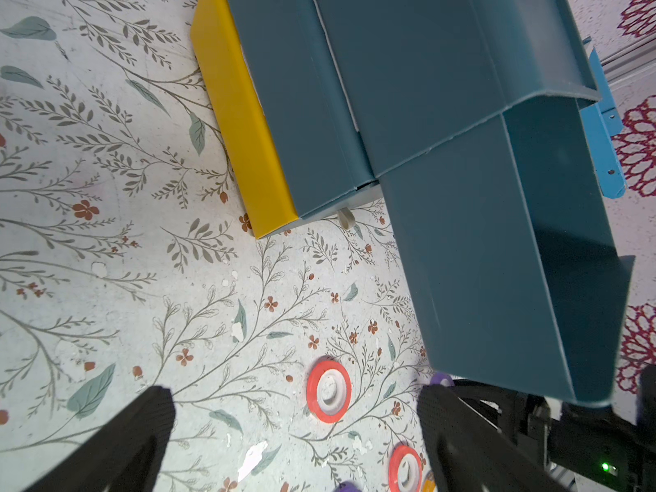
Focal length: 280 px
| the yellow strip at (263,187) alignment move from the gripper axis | Left: 3.3 centimetres / up: 2.3 centimetres |
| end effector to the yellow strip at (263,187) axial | 16.4 centimetres |
